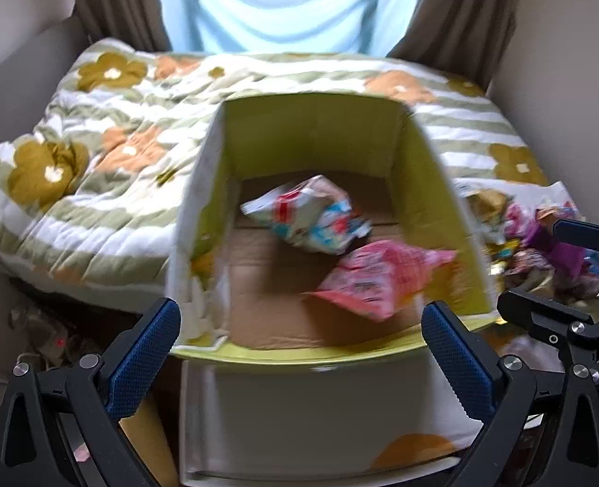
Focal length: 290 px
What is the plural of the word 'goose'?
Geese.
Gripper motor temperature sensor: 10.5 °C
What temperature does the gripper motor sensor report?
The gripper motor sensor reports 10.5 °C.
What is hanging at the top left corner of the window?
A dark curtain.
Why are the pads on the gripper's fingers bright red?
They're blue, not red.
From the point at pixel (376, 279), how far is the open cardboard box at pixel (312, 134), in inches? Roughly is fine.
It's about 9 inches.
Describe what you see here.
A robot gripper is in front of an open box with two crinkly packets inside, with a bed covered in a floral striped quilt behind it and a pile of colourful packets to the right.
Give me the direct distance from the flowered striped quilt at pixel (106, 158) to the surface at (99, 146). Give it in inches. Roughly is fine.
Roughly 2 inches.
